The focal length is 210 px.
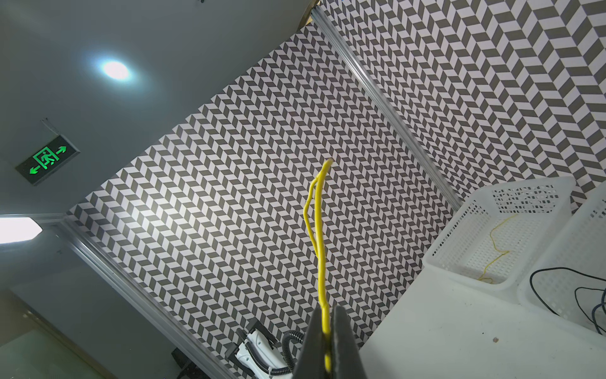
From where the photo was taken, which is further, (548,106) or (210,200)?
(210,200)

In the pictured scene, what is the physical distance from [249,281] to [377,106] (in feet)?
2.505

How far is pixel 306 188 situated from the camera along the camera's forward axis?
0.763 metres

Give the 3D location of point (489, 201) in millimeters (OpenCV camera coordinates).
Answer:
(573, 19, 713)

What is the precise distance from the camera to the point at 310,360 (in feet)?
0.200

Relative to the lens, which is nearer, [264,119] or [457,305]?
[457,305]

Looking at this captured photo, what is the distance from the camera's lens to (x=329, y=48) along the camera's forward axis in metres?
0.791

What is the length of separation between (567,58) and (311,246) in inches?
29.14

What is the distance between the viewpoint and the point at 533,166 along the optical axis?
573 millimetres

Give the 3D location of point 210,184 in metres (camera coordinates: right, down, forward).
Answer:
(-0.364, -0.030, 0.701)

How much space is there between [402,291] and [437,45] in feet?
2.522

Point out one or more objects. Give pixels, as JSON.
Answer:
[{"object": "green exit sign", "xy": [46, 160]}, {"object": "ceiling", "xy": [49, 49]}]

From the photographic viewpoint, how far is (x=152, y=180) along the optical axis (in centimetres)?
67.0

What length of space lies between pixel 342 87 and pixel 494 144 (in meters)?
0.519

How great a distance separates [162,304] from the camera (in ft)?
2.194

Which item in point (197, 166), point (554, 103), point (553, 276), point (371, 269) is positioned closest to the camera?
point (553, 276)

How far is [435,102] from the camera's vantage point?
2.187ft

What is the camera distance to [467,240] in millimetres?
689
